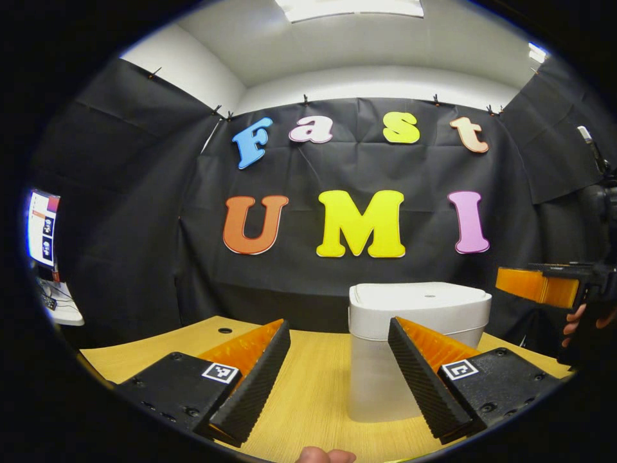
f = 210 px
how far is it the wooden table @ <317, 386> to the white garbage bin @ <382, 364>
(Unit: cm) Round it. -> ~28 cm
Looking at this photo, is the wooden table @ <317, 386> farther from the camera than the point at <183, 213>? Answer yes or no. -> no
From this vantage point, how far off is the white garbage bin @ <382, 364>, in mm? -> Estimated at 177 mm.
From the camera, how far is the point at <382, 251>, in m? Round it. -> The point at <382, 251> sits about 0.71 m away.
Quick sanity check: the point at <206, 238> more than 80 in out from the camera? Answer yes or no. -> no
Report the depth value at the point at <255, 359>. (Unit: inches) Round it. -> I'd say 3 in.
